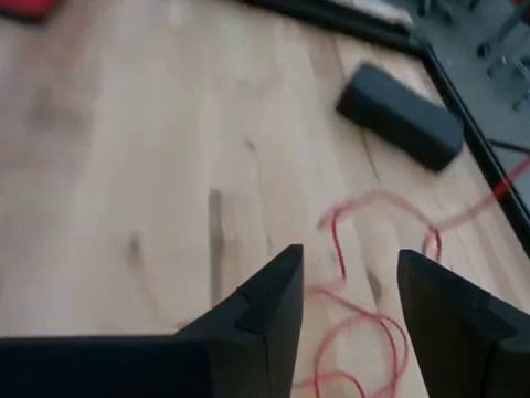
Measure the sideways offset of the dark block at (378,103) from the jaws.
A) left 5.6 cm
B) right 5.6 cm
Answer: B)
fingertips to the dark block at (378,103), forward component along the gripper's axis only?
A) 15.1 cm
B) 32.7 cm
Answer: B)
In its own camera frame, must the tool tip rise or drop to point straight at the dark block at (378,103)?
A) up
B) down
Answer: A)
